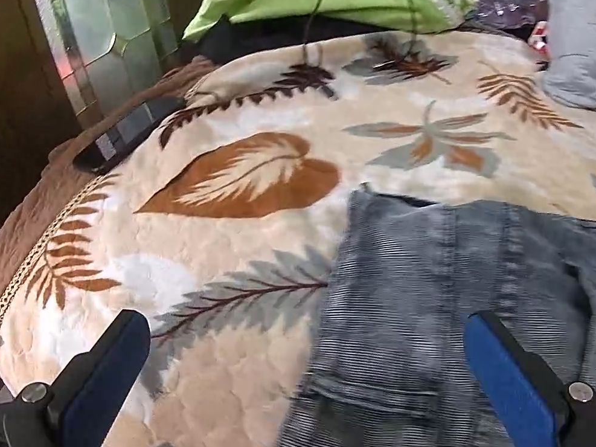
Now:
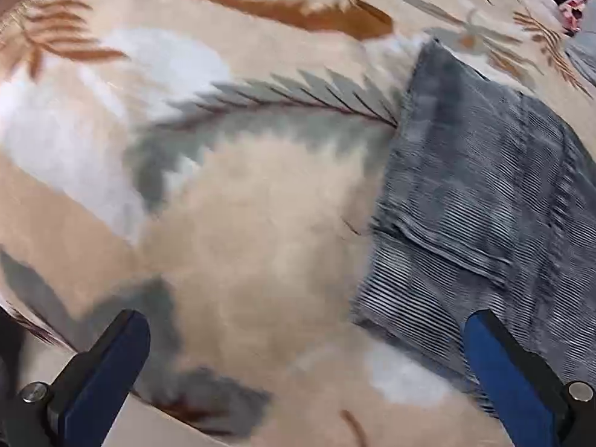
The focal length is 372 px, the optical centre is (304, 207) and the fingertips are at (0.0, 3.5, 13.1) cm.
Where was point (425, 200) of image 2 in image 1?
[345, 358]
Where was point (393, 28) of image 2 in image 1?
[339, 175]
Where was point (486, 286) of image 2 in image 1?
[407, 420]
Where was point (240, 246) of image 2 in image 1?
[216, 415]
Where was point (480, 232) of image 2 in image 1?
[401, 373]
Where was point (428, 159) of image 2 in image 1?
[349, 318]
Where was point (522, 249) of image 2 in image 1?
[450, 375]
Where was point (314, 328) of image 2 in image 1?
out of view
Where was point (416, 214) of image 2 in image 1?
[338, 372]
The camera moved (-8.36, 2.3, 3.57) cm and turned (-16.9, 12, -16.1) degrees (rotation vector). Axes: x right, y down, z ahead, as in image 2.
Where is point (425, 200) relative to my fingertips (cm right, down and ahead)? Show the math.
Match in image 1: (345, 358)
Lens distortion: small
Without the rotation = (345, 358) rotated by (16.9, -12, 16.1) degrees = (241, 237)
Shift in x = 241 - 425 = -184 px
Pixels from centre = 241 - 304 = -63 px
Depth = (focal length * move right - pixels from centre * move ahead) / shift = (372 * (-8.36) - (-63) * 3.57) / (-184) = (-3109.92 - (-224.91)) / (-184) = -2885.01 / (-184) = 15.7 cm
Right of the camera: about 5.3 cm
Down from the camera: about -0.3 cm
Offset = (right, down, depth) - fingertips = (5.3, -0.3, 15.7) - (0.0, 3.5, 13.1) = (5.3, -3.8, 2.6) cm
Between the fingers? no
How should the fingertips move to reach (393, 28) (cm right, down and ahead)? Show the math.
Match in image 1: (339, 175)
Lens distortion: too large to triangulate
Depth: about 25.6 cm
Right of the camera: about 6.9 cm
Down from the camera: about -13.8 cm
Offset = (right, down, depth) - fingertips = (6.9, -13.8, 25.6) - (0.0, 3.5, 13.1) = (6.9, -17.3, 12.5) cm
Between the fingers? no
